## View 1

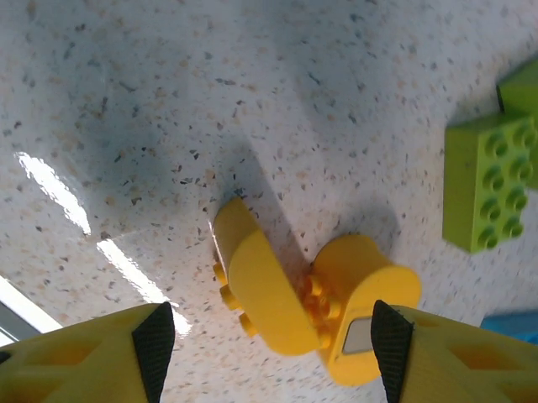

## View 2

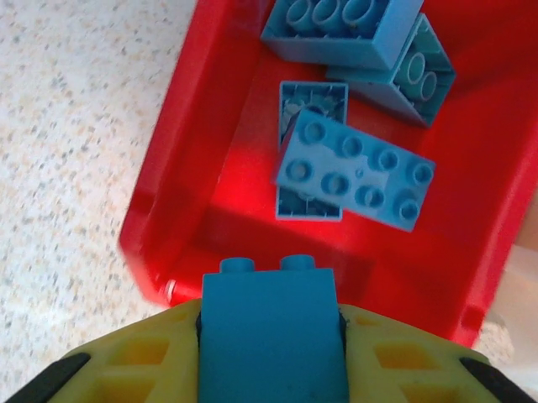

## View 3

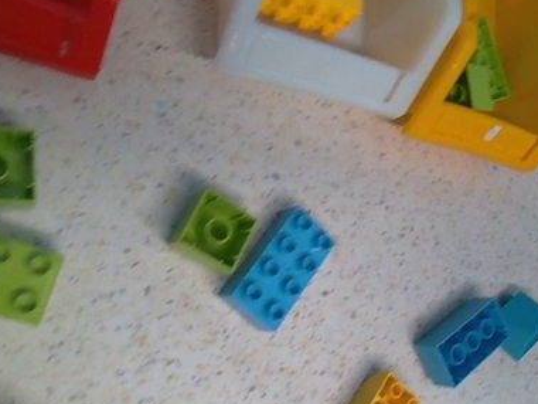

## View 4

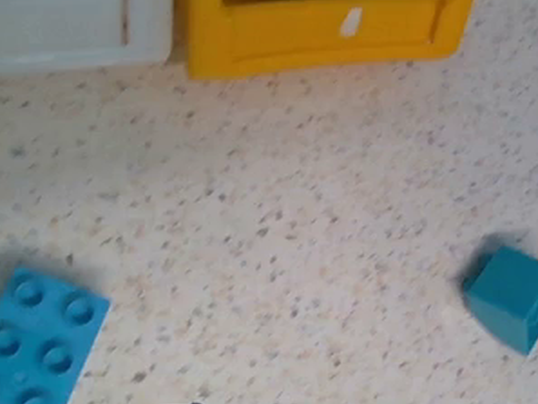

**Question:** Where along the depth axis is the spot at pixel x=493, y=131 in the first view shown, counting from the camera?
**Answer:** 5.5 inches.

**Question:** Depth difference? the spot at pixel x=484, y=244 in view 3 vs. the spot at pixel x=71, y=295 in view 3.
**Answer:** 5.0 inches.

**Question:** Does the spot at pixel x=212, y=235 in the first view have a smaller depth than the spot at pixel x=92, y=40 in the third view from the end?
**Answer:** Yep.

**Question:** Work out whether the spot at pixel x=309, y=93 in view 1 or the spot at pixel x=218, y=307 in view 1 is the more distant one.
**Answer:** The spot at pixel x=218, y=307 in view 1.

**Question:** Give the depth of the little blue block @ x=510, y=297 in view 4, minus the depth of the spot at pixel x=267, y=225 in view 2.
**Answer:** 4.4 inches.

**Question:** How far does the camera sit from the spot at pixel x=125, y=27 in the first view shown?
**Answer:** 4.0 inches.

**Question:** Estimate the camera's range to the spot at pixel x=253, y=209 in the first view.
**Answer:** 5.4 inches.

